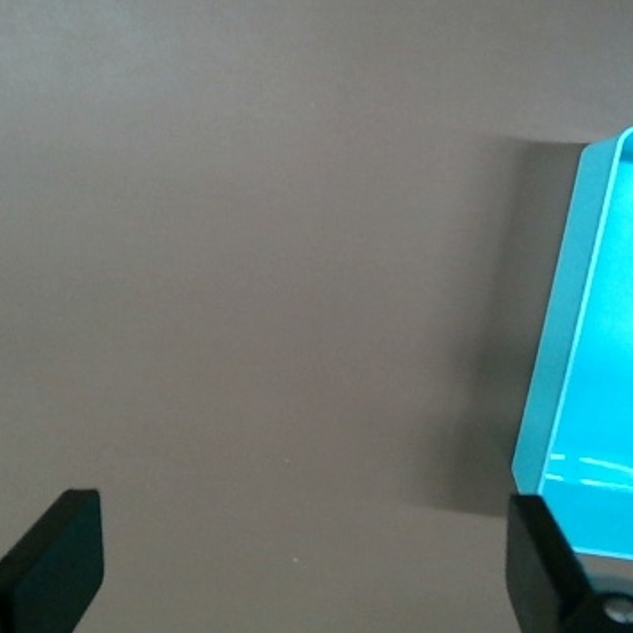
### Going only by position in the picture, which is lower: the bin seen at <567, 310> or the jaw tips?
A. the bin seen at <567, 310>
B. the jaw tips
B.

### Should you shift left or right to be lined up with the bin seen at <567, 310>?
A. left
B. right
B.

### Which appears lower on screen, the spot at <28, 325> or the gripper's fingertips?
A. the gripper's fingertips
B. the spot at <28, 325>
A.

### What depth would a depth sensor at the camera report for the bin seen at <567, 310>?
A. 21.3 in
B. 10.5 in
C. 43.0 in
A.

